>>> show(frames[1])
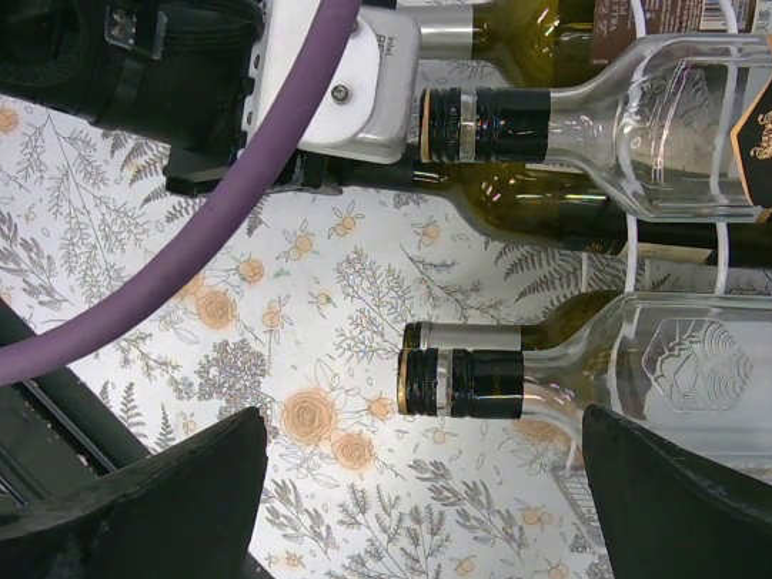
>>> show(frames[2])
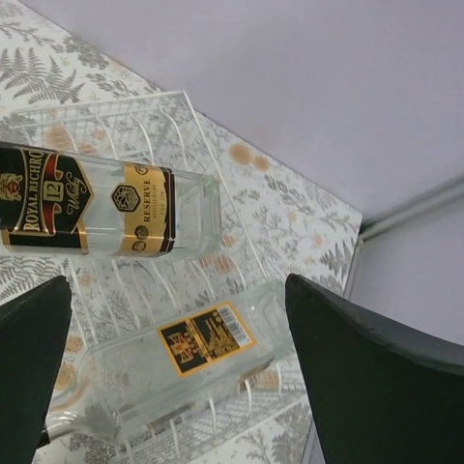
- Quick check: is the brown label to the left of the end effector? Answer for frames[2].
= Yep.
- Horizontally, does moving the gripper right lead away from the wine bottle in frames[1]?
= Nope.
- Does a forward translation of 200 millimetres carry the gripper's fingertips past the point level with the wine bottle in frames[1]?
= Yep.
